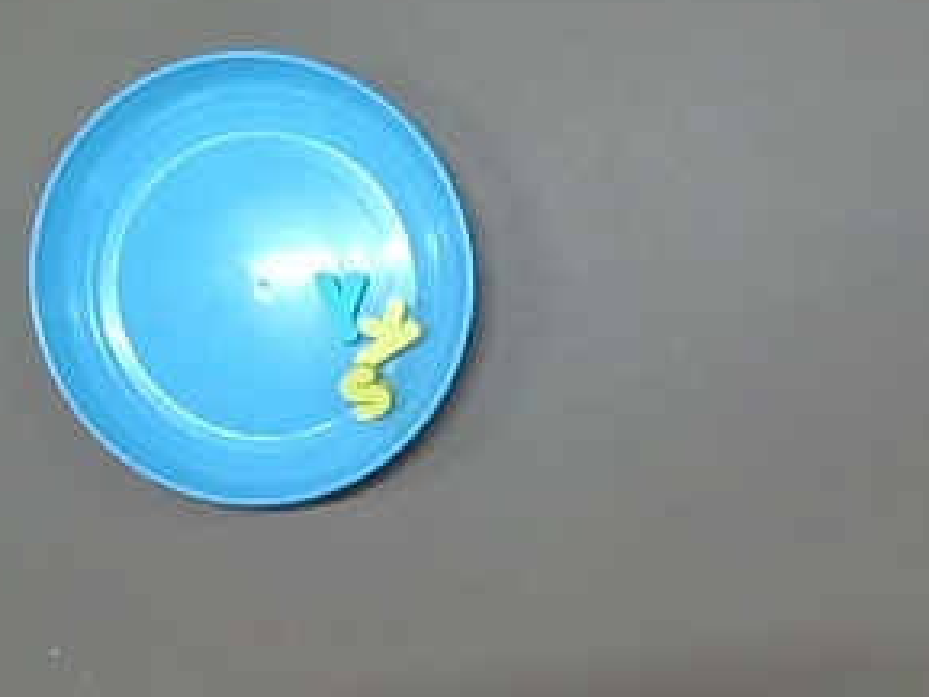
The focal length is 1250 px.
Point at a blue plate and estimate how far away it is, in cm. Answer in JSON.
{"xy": [239, 178], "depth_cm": 56.1}
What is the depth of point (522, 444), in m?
0.58
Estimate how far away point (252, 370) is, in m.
0.57
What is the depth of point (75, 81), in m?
0.57
